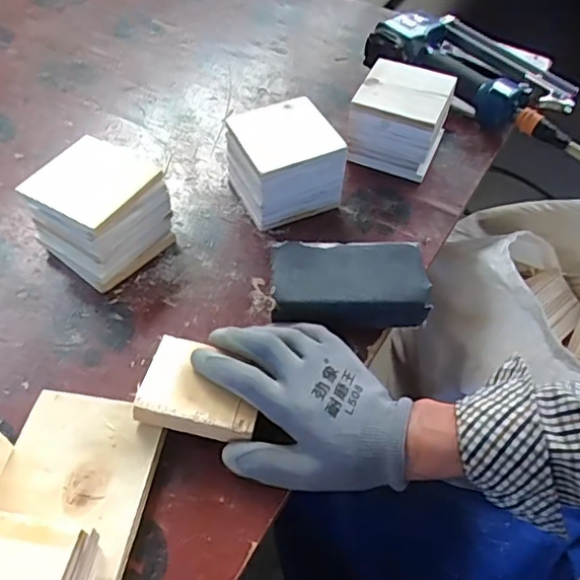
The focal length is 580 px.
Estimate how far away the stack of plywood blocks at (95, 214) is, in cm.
54.3
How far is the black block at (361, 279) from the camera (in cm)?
52.7
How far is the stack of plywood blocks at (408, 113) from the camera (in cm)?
65.3
